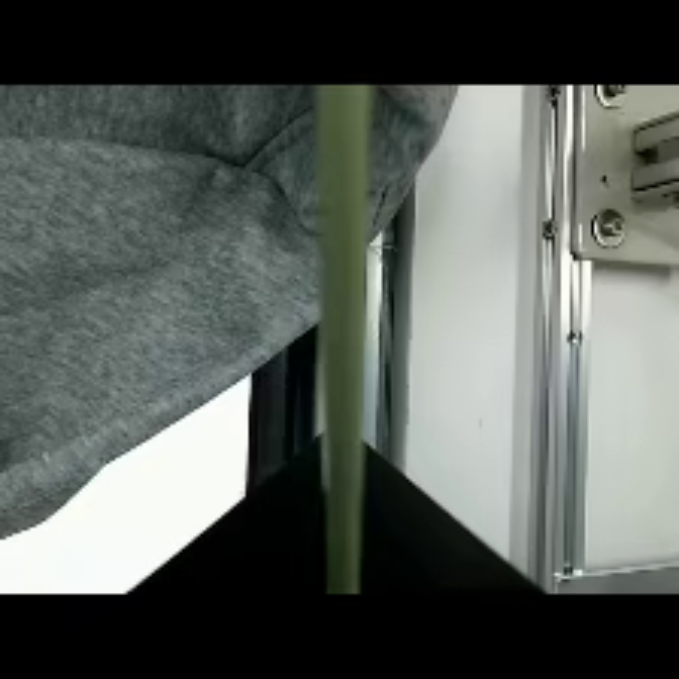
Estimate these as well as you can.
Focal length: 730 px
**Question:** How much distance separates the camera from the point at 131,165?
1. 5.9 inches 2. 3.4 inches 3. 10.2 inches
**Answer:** 3. 10.2 inches

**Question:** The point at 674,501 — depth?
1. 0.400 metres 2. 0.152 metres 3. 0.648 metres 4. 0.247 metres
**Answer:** 1. 0.400 metres

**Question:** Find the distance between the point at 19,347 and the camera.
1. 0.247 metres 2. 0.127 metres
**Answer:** 1. 0.247 metres

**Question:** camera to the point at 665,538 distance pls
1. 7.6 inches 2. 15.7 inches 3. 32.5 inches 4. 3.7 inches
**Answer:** 2. 15.7 inches

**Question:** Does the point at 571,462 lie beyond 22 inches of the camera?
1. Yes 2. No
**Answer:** 2. No

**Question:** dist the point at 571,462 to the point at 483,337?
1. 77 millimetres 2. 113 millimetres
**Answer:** 1. 77 millimetres

